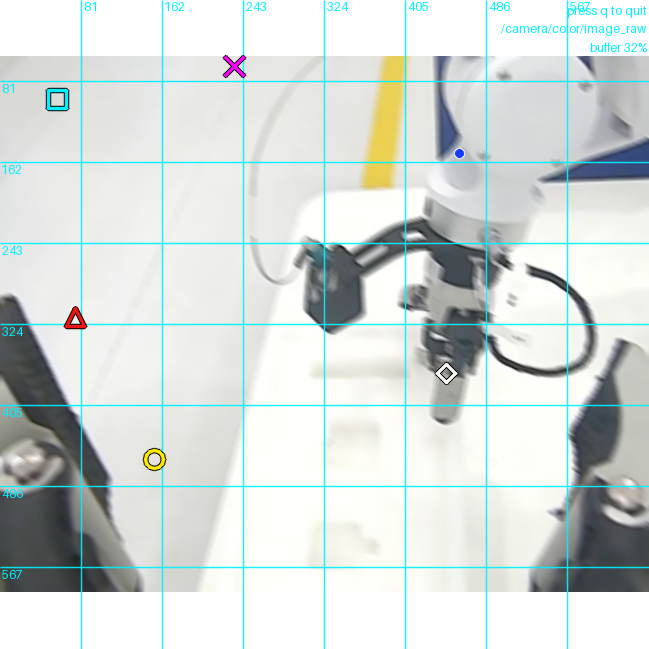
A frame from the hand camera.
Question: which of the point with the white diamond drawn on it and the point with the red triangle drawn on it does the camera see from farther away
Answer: point with the red triangle drawn on it

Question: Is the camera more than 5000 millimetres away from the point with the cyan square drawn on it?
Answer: No.

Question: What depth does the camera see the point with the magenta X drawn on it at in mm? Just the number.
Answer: 2408

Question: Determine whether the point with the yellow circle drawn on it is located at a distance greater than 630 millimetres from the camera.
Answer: Yes.

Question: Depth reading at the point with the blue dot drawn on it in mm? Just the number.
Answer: 365

